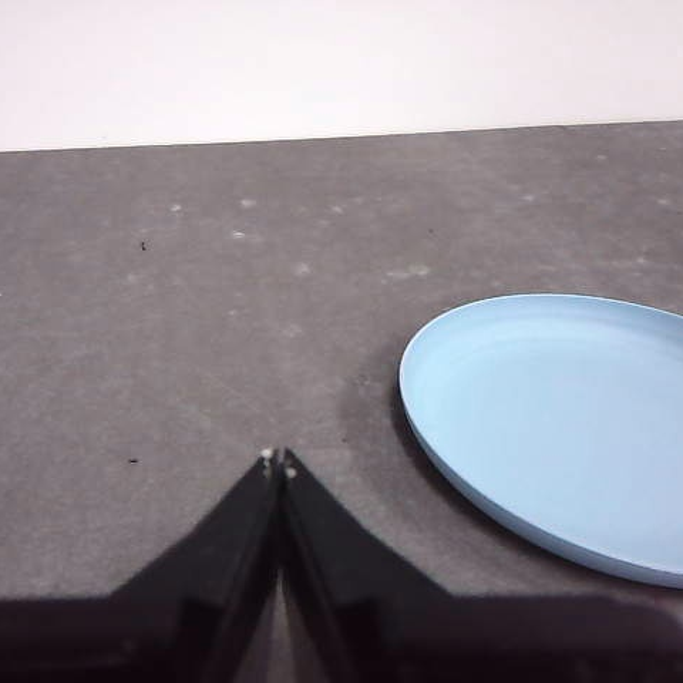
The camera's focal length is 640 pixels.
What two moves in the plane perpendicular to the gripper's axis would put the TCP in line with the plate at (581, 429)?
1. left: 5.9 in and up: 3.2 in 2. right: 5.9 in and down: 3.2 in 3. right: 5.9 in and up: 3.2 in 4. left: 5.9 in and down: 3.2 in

2.

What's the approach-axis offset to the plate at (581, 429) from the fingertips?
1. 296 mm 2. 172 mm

2.

